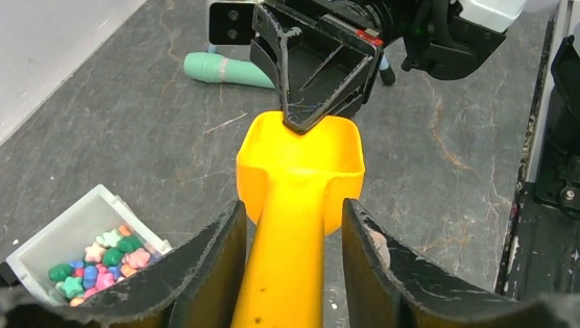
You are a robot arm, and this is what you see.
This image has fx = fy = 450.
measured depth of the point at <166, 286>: 82 millimeters
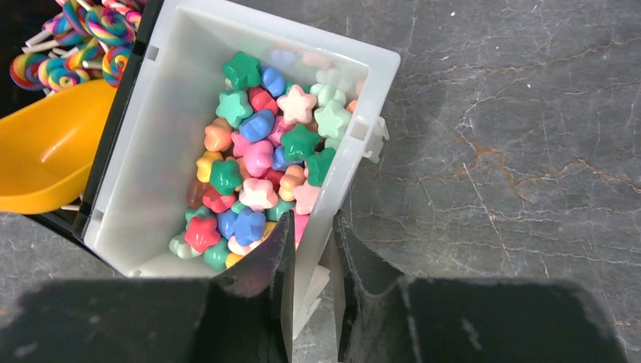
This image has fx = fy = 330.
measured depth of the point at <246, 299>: 42 millimeters
